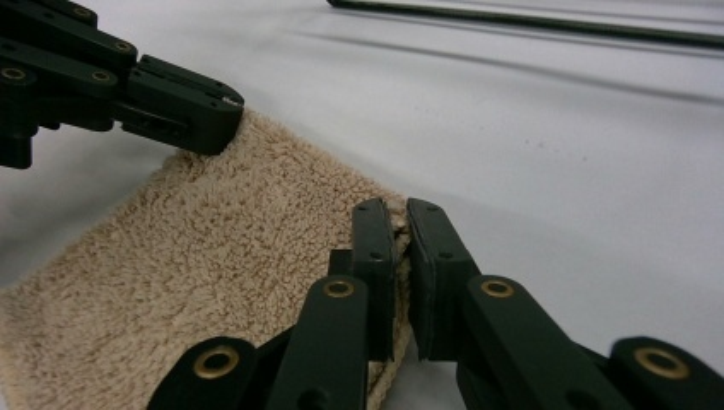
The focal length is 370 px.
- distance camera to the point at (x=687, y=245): 10.6 centimeters
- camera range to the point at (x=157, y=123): 14.2 centimeters
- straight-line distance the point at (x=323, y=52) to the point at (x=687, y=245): 17.1 centimeters
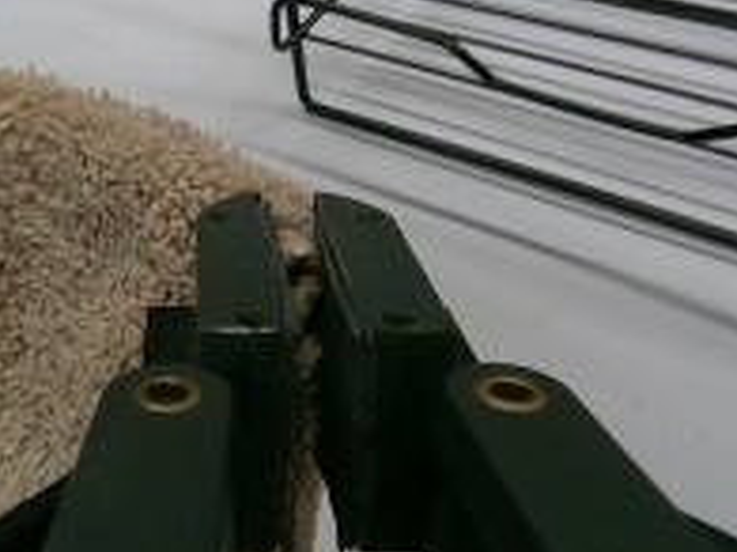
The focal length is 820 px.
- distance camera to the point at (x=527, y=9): 32.9 centimeters
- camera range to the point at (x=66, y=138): 11.9 centimeters
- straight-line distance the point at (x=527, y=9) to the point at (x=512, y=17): 0.8 centimeters
